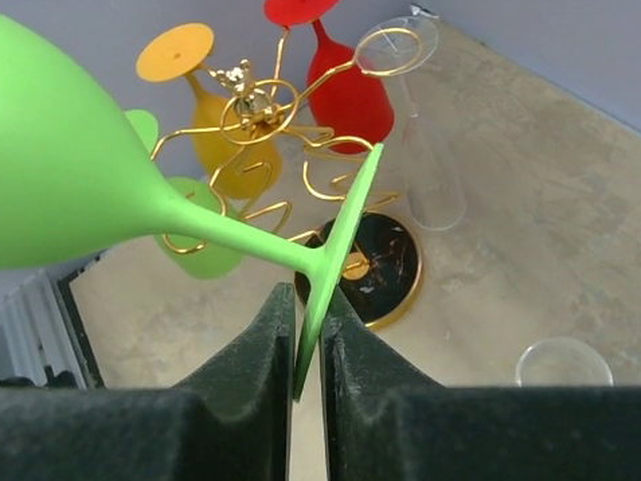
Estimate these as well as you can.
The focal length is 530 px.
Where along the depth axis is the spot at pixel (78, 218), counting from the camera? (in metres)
0.14 m
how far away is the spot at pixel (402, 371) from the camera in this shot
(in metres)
0.09 m
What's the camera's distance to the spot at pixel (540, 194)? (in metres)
0.62 m
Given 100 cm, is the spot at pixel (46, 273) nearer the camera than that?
Yes
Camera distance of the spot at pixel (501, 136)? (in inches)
27 in
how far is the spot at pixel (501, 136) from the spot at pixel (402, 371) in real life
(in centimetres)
65 cm
